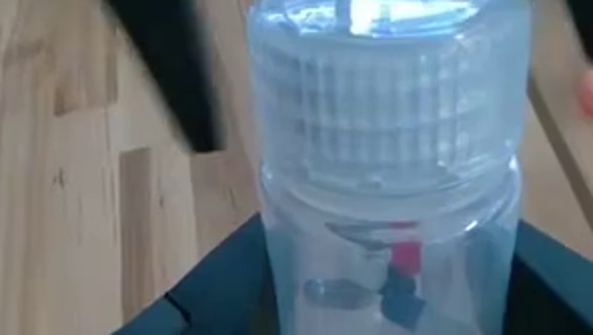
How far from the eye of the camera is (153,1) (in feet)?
0.246

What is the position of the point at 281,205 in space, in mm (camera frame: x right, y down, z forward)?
(-2, 5, 86)

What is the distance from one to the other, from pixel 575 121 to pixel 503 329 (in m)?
0.139

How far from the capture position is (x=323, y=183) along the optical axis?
8.0cm

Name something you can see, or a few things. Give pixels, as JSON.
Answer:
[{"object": "small clear medicine bottle", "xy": [391, 185]}]

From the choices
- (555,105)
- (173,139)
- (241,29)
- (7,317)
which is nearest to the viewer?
(555,105)

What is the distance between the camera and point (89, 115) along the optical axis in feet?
1.387

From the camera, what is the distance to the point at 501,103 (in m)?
0.078

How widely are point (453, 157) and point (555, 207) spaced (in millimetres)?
134

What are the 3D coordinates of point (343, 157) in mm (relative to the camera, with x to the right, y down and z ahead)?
(6, -1, 77)

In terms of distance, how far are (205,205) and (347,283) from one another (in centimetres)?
30.0

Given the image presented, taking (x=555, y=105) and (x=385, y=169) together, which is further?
(x=555, y=105)

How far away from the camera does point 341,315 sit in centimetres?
8.7

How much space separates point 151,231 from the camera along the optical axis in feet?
1.232

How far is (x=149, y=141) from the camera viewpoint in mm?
406

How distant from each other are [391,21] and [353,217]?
0.024 metres

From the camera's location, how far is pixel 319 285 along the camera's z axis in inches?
3.41

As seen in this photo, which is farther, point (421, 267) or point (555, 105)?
point (555, 105)
